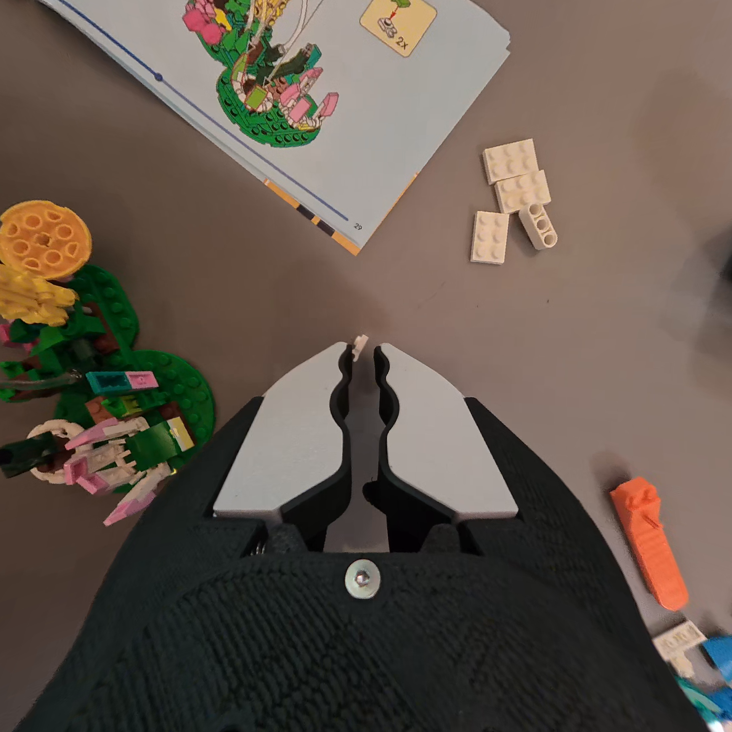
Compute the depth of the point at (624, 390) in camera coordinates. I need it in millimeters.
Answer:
160 millimeters.
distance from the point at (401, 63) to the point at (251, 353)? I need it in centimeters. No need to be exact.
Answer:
16 centimeters.
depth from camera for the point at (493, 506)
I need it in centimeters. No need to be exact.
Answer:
6 centimeters.
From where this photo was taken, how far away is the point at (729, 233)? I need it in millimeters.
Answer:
157 millimeters.
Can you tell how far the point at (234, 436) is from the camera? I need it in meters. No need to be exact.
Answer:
0.08 meters.
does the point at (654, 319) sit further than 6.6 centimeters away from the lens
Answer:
Yes.
